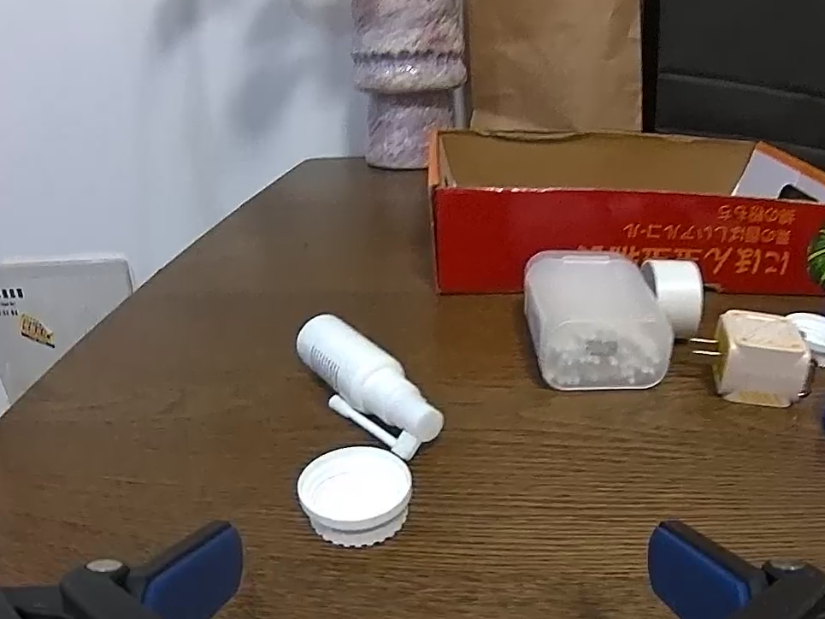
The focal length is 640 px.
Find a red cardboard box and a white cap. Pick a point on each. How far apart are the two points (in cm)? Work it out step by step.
Red cardboard box: pixel (762, 221), depth: about 37.9 cm
White cap: pixel (354, 492), depth: about 22.4 cm
Difference in the image plane: about 28.0 cm
Depth difference = 37.9 - 22.4 = 15.5 cm
Distance = sqrt(difference in the image plane^2 + depth difference^2) = sqrt(28.0^2 + 15.5^2) = 32.0 cm
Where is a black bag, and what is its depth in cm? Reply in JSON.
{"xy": [748, 9], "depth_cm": 57.8}
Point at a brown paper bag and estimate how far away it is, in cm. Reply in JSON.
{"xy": [553, 25], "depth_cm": 66.5}
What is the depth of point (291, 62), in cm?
77.8
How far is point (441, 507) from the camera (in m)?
0.241
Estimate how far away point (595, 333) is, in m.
0.295
